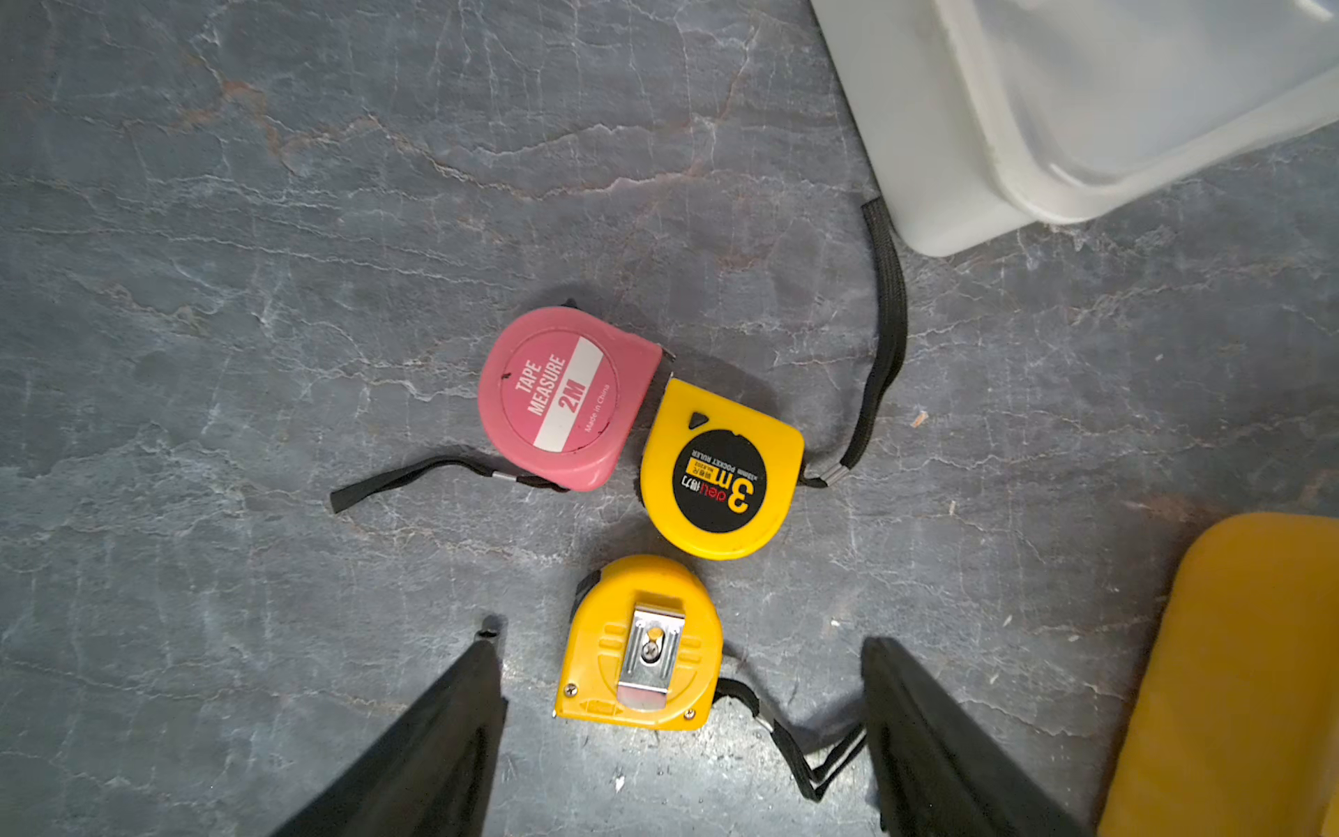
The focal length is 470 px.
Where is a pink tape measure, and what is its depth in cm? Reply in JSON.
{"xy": [561, 397], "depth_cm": 17.0}
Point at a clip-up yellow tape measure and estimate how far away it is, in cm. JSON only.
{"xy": [637, 645], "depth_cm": 16.8}
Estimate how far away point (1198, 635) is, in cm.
19.1
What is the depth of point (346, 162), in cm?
18.3
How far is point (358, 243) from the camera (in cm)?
18.3
